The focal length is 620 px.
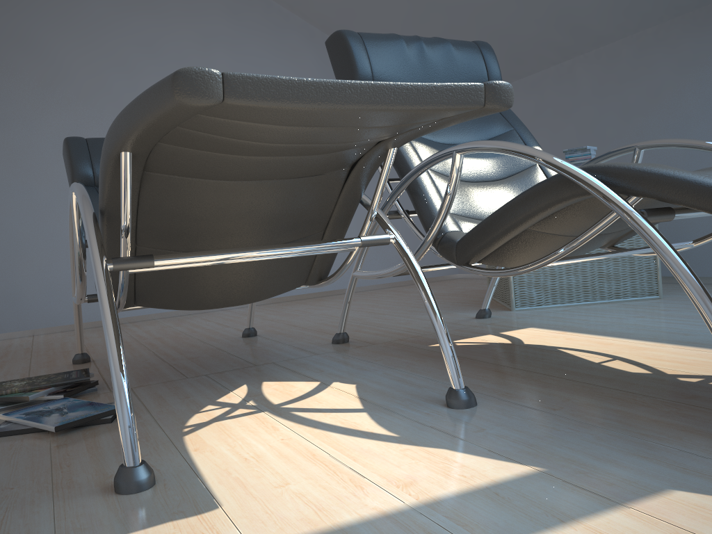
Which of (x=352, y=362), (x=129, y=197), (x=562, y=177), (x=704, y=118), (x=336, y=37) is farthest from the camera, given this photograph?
(x=704, y=118)

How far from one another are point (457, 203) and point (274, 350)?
39.6 inches

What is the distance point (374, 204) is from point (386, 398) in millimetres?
517

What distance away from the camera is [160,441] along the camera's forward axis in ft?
4.70

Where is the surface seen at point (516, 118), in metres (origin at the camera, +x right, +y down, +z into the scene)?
(0.66, -0.61, 2.53)

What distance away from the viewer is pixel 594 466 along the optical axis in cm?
106

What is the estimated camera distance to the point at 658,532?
821 millimetres

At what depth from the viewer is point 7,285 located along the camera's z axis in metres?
3.91

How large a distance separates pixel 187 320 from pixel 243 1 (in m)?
2.42

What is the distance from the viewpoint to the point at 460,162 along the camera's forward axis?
1.76 metres

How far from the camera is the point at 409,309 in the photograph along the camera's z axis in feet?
11.7

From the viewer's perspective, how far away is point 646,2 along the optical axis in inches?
135

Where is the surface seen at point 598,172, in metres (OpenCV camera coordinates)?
(0.54, -0.21, 1.37)

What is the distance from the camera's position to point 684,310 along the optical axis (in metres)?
2.62

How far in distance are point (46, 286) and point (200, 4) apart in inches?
89.1

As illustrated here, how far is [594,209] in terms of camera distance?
1587 millimetres

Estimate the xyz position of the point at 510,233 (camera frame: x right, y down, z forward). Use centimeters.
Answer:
(42, -9, 168)

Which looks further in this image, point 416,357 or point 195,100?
point 416,357

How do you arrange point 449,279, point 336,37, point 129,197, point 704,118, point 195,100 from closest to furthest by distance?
point 195,100, point 129,197, point 336,37, point 704,118, point 449,279

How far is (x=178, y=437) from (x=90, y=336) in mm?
2460

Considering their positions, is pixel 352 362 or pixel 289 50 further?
pixel 289 50

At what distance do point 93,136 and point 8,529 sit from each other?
359cm

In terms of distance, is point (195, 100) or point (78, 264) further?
point (78, 264)
